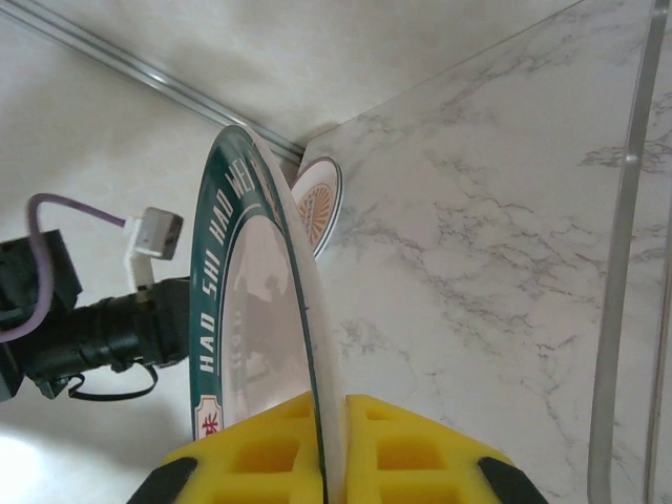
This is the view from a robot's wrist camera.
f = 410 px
Q: What's the depth to the plate at pixel (252, 303)?
(A) 92 millimeters
(B) 166 millimeters
(C) 538 millimeters
(D) 299 millimeters
A: (B)
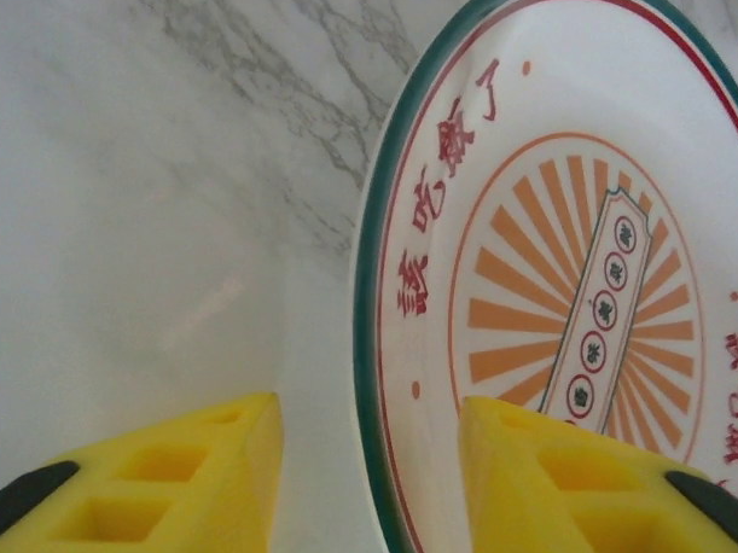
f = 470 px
Q: What's the depth to the unloaded plate at pixel (562, 287)?
(A) 290 millimeters
(B) 614 millimeters
(C) 65 millimeters
(D) 137 millimeters
A: (D)
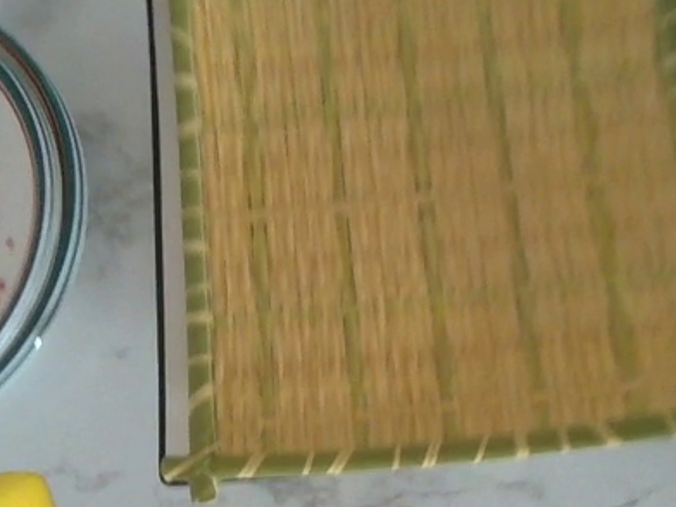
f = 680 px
Q: What's the depth to the surface at (47, 221)?
(A) 69 millimeters
(B) 35 millimeters
(C) 136 millimeters
(D) 269 millimeters
A: (D)
